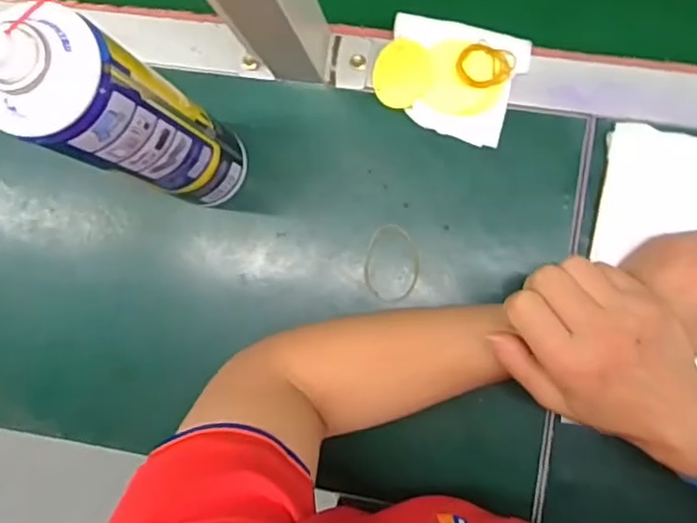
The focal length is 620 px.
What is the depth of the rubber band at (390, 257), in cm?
46.8
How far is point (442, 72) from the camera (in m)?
0.44
